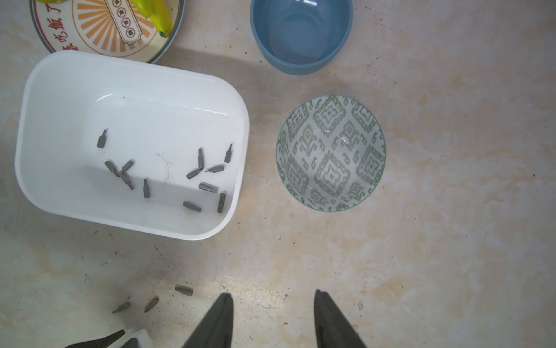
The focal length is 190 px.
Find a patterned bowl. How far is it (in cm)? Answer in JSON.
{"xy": [331, 153], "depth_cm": 25.6}
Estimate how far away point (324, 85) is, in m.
0.27
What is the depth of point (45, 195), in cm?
20.9
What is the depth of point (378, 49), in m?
0.26
